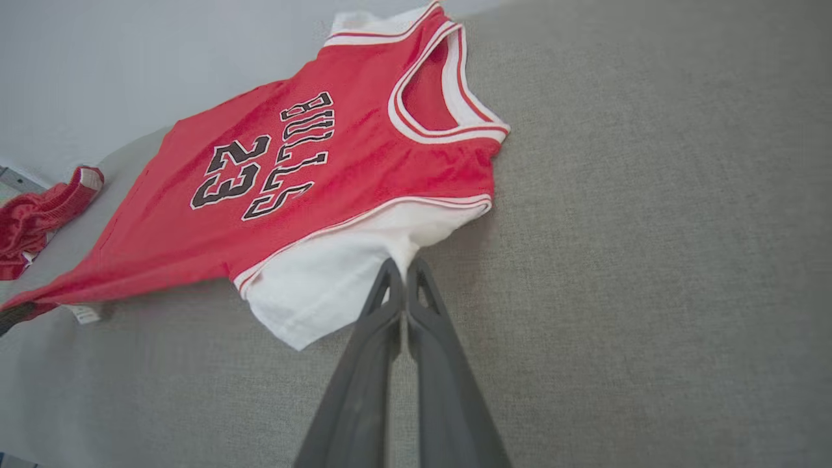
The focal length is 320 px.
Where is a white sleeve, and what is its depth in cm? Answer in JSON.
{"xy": [312, 286], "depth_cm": 15.3}
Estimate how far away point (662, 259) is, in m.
0.159
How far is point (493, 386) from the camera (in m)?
0.159
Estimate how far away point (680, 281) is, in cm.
15.2
